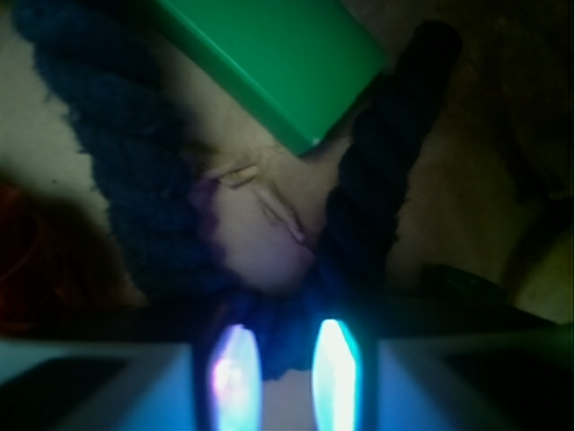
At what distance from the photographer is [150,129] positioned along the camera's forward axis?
62 mm

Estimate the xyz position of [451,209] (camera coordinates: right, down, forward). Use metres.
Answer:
(0.050, -0.003, 0.082)

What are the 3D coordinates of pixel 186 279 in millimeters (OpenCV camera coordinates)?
(-20, 14, 68)

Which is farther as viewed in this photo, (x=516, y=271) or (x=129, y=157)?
(x=516, y=271)

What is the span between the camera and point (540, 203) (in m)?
0.085

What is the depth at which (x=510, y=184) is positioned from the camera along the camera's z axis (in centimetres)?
8.4

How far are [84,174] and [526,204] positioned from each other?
0.408 ft

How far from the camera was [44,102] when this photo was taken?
6.9cm

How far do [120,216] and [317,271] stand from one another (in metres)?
0.047

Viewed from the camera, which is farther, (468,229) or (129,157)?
(468,229)

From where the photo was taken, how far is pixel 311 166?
7.7 centimetres

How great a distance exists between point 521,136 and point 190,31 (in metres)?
0.089

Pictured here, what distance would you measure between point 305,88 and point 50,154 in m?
0.063

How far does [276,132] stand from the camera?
0.236ft

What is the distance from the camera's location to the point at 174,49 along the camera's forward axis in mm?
72

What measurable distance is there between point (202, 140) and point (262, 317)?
1.80 inches

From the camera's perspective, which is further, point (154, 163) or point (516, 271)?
point (516, 271)

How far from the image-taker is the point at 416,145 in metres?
0.071

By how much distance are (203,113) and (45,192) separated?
4.3 cm

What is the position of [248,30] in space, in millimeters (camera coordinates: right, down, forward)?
(-5, -41, 62)

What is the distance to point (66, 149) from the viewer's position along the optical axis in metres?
0.070
